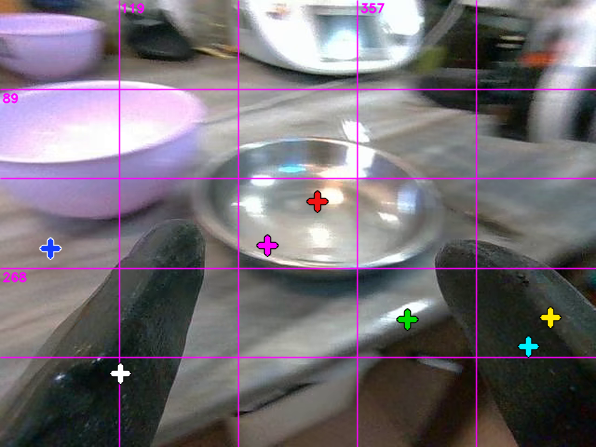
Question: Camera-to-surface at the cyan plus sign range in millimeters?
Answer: I'd say 69 millimeters.

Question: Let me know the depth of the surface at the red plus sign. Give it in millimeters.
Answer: Its depth is about 269 millimeters.

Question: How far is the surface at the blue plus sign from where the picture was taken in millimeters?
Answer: Estimated at 219 millimeters.

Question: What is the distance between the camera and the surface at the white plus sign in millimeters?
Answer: Close to 60 millimeters.

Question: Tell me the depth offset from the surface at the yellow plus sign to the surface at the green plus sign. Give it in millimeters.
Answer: Around 132 millimeters, I think.

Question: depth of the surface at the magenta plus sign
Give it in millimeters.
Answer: Somewhere near 226 millimeters.

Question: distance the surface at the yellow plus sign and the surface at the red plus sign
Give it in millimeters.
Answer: Roughly 209 millimeters in a straight line.

